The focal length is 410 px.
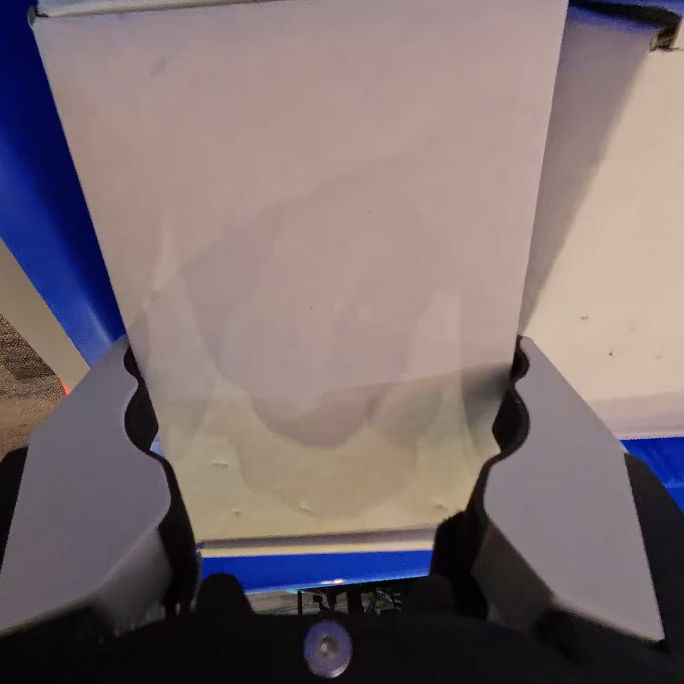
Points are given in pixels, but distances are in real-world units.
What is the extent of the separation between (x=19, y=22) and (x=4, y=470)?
0.112 m

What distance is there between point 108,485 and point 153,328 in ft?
0.144

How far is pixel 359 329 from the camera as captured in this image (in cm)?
10.6

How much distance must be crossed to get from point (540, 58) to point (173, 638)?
114 millimetres

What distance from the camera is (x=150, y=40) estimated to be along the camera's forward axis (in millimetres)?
79

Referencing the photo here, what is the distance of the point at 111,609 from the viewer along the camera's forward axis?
56mm

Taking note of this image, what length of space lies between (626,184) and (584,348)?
63mm

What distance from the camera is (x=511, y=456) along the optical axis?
0.271 feet

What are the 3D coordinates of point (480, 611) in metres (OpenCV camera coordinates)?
(0.026, 0.051, 0.076)

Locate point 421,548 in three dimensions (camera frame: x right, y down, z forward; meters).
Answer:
(0.026, 0.069, 0.134)

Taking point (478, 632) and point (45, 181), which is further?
point (45, 181)

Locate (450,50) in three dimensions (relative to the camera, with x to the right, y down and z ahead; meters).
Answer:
(0.020, -0.055, 0.083)

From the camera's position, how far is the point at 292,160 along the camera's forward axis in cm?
8.9

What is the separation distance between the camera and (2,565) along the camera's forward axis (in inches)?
2.27

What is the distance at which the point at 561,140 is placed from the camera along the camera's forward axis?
119 millimetres

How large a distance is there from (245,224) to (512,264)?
6.4 cm

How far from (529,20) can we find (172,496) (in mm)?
109

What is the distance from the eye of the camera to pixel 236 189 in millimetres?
91

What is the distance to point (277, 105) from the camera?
85 millimetres
